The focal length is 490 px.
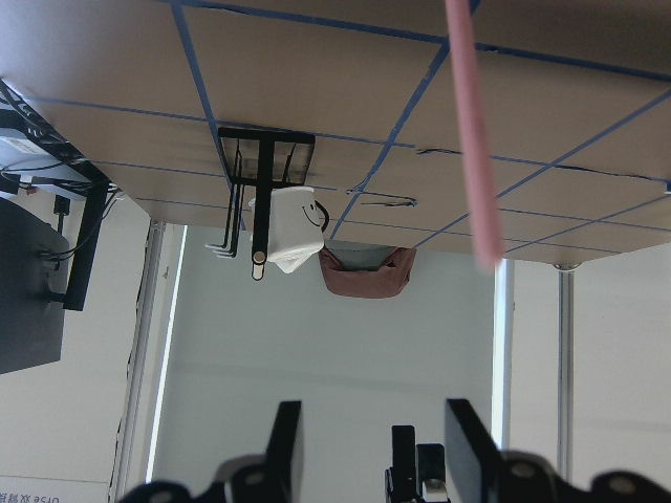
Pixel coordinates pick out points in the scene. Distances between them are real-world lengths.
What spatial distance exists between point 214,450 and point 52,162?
188.7 cm

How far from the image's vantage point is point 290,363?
2.52 m

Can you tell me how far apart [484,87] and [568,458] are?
1.25 m

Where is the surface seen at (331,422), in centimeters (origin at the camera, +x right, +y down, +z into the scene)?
(-3.0, 87.3, 248.6)

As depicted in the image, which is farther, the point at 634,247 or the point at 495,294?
the point at 495,294

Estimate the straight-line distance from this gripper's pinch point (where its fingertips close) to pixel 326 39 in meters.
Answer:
0.38

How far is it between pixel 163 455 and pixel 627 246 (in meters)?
2.24

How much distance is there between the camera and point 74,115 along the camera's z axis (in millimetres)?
662

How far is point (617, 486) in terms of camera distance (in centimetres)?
10.1

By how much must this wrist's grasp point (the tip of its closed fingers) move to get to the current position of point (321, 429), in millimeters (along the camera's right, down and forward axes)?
(-95, 845, 2318)

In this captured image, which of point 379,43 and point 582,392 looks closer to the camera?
point 379,43

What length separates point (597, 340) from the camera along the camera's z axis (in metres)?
2.58

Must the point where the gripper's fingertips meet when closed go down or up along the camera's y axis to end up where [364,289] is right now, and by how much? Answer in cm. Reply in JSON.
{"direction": "down", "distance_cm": 13.9}

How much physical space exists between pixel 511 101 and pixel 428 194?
0.36m

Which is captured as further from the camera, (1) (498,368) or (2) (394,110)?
(1) (498,368)

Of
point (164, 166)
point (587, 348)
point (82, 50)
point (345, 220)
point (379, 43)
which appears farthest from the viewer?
point (587, 348)

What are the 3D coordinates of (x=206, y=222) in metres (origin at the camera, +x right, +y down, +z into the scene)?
(-0.346, -0.076, 1.281)

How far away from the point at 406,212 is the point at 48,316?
82.9 cm

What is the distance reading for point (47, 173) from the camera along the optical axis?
102.0cm

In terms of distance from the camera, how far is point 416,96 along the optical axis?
0.54 m

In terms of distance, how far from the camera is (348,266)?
8.416ft

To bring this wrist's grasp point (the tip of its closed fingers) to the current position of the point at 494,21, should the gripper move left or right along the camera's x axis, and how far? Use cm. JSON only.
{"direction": "right", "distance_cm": 11.7}

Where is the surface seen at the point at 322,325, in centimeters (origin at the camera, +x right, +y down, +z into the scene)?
(-8.0, 38.7, 255.3)

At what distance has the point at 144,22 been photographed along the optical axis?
44.1 centimetres

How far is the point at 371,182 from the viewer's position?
84.3cm

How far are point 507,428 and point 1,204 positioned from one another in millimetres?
2386

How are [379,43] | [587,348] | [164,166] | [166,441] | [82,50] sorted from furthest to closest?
1. [587,348]
2. [166,441]
3. [164,166]
4. [82,50]
5. [379,43]
